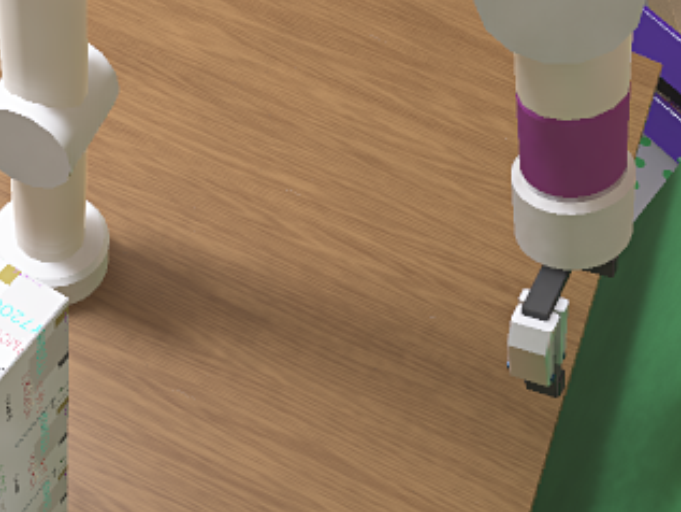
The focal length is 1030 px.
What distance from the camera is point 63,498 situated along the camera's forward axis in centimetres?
56.8

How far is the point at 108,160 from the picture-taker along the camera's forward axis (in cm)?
78.7

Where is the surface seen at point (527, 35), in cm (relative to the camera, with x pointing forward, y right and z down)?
(41.9, 7.3, -8.7)

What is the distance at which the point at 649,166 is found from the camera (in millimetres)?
1837

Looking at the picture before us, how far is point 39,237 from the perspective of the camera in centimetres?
66.0

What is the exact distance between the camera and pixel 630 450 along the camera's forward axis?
0.810 meters

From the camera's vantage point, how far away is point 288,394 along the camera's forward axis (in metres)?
0.709

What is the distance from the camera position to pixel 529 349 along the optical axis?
1.714 feet

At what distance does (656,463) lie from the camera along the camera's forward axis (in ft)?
2.437

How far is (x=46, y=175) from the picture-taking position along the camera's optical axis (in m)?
0.586

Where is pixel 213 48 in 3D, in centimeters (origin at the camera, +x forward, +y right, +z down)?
(87.9, -10.9, -17.8)
